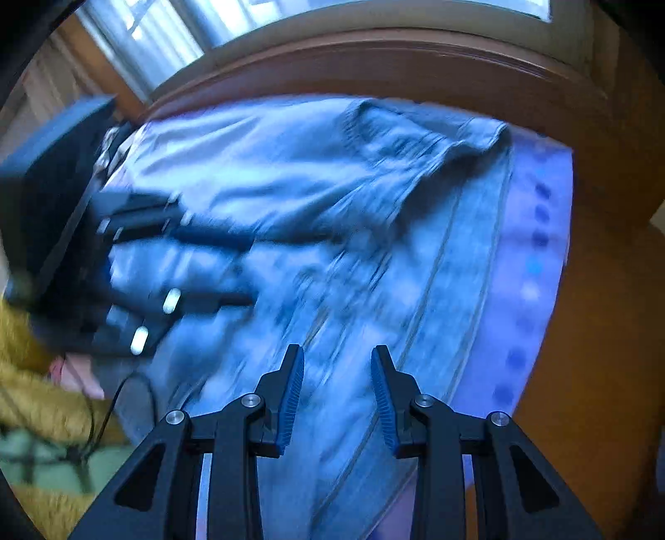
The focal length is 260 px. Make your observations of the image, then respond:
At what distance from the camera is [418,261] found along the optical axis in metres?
0.132

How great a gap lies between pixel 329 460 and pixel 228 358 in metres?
0.079

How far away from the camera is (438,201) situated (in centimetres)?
14.5

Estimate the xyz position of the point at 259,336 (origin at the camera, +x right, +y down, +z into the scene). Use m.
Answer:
(-0.042, 0.031, 0.134)

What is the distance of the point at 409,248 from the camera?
0.137 m

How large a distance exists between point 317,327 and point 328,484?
8.0 centimetres

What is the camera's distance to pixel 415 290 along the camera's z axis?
125 millimetres

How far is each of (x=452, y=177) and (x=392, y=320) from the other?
4.20 inches

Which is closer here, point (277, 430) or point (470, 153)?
point (277, 430)

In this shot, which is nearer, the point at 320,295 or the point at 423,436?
the point at 423,436

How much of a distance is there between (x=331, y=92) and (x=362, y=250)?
244mm

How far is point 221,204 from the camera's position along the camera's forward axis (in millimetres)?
200

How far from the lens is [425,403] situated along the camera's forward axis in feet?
0.235

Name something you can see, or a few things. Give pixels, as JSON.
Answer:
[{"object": "jeans", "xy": [290, 187]}]

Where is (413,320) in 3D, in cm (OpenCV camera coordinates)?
(3.8, 1.9, 11.9)

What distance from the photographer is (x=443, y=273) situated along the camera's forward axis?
0.125 m

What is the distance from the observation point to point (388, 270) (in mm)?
134

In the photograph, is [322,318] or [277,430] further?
[322,318]
